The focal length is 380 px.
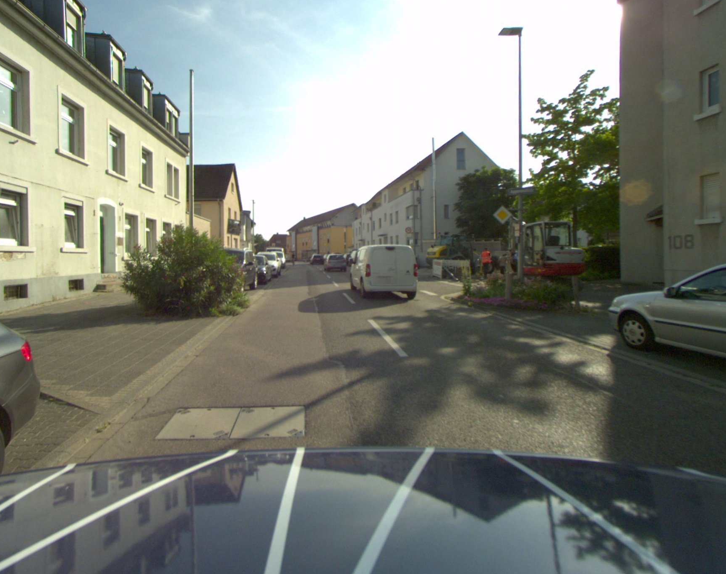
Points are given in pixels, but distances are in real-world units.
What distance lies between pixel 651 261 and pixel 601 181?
1149 cm

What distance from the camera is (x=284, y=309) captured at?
440 inches

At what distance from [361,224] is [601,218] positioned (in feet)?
152

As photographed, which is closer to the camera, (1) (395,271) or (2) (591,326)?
(2) (591,326)

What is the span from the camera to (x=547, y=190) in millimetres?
21641

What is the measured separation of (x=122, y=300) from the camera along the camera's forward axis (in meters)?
11.4

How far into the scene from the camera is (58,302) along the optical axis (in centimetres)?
1018

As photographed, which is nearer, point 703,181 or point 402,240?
point 703,181

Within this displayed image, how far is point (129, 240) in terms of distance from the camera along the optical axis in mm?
15249

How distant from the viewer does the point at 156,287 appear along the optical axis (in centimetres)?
846

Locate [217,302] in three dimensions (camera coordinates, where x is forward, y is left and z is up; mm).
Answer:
(9279, 3740, -391)

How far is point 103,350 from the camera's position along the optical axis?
612 centimetres

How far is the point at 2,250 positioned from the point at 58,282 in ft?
6.79

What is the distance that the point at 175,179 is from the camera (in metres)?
20.1

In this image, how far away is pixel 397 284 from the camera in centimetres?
1186

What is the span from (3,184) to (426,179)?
35.6 metres

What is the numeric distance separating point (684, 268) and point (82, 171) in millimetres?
18371

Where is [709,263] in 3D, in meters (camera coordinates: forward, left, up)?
(11.40, -8.67, 0.66)

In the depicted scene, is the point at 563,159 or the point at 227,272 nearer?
the point at 227,272

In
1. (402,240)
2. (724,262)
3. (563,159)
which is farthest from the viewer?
(402,240)

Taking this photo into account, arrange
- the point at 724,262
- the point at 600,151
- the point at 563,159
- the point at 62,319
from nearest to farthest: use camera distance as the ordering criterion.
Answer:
the point at 62,319
the point at 724,262
the point at 600,151
the point at 563,159

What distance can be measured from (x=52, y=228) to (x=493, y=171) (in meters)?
39.1

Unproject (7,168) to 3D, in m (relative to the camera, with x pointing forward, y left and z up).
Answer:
(8.10, 8.98, 2.95)
